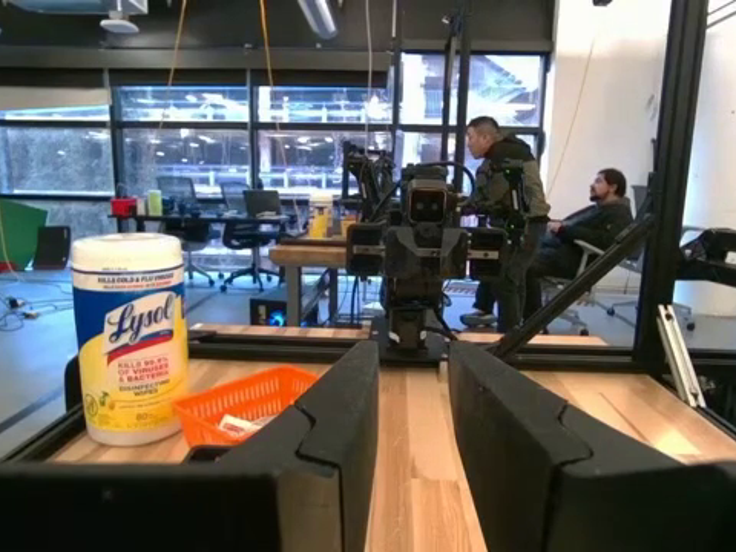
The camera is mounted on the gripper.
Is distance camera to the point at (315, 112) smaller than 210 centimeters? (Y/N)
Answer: N
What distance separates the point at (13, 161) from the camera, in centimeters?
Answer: 488.9 centimeters
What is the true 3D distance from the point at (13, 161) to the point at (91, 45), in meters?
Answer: 1.406 meters
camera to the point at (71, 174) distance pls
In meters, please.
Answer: 4.855 meters
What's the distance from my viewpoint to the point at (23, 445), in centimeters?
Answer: 48.9 centimeters
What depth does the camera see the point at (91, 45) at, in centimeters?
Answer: 462.3 centimeters
